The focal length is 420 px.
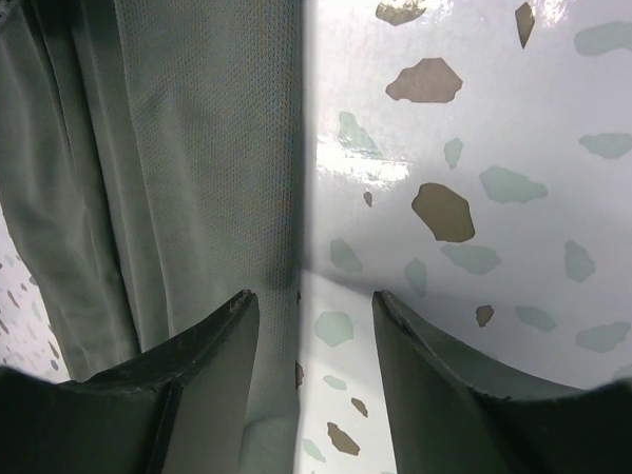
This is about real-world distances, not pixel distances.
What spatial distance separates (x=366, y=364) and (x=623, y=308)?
91mm

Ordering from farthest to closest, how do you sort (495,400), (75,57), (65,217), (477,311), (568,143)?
(65,217)
(75,57)
(477,311)
(568,143)
(495,400)

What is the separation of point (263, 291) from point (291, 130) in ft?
0.218

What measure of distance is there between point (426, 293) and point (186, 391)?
0.092m

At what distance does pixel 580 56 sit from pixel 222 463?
0.125m

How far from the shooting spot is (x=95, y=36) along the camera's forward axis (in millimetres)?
172

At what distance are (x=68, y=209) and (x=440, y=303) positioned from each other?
21.8cm

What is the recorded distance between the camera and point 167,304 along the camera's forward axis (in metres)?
0.216

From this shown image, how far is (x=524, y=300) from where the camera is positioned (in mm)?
122

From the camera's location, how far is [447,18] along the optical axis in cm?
10.6

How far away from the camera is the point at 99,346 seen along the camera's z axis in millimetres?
277

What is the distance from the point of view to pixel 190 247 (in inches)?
7.23

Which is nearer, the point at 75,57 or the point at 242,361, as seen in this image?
the point at 242,361

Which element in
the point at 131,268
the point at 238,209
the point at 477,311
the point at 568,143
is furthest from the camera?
the point at 131,268

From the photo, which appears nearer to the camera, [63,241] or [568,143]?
[568,143]

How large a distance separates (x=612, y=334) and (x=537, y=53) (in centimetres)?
7.8

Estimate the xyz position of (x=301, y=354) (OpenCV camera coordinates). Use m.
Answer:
(-0.007, 0.053, 0.187)

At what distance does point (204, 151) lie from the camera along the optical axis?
6.07 inches

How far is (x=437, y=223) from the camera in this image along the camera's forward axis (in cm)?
12.8

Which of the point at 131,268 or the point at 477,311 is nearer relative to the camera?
the point at 477,311

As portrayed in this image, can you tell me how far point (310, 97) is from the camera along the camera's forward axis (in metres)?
0.136

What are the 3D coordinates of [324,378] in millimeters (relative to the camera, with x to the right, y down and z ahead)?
(4, 64, 185)

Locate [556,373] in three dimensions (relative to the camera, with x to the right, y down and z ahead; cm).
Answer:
(7.4, 4.2, 12.5)
